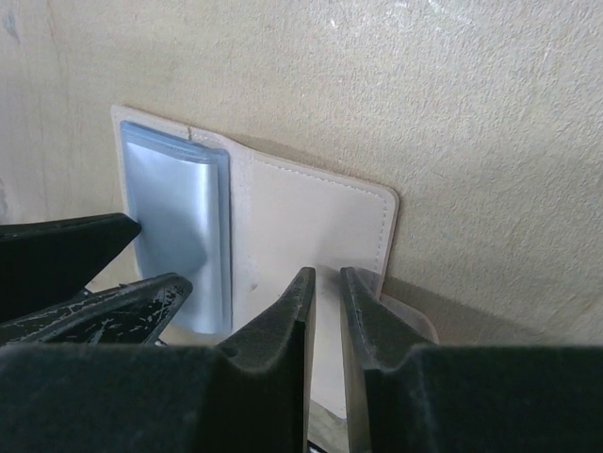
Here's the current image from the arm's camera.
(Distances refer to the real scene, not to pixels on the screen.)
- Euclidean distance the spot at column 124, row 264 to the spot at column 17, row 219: 160 millimetres.
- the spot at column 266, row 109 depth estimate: 157 millimetres.
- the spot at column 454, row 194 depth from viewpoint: 123 millimetres.
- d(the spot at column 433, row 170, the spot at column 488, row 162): 17 millimetres.
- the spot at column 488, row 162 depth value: 114 millimetres.
